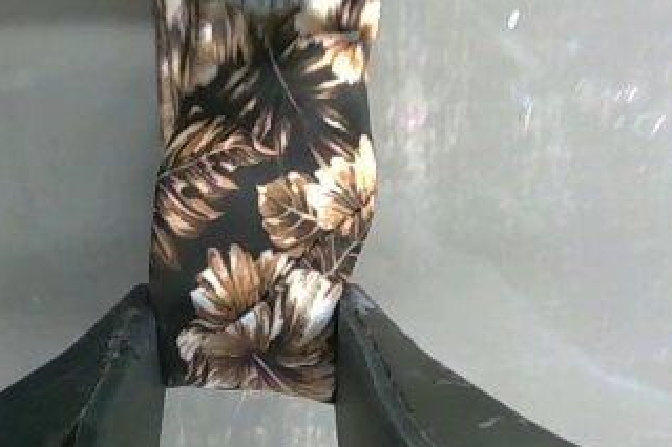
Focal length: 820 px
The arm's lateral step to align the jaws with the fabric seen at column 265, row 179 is 0.3 cm right.
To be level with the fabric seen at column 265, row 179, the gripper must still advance 0.9 cm.
